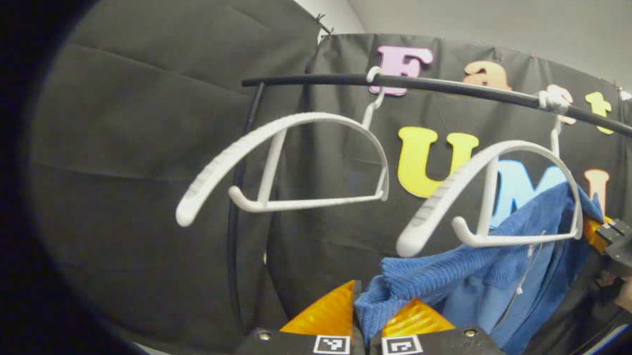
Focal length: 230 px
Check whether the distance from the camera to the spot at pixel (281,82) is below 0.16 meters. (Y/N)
N
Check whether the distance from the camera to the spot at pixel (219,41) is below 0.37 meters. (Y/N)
N
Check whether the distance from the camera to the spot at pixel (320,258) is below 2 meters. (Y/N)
Y
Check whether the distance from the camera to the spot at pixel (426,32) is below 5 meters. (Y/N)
Y
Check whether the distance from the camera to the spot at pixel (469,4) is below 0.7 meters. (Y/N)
N
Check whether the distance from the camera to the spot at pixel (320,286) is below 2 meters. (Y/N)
Y
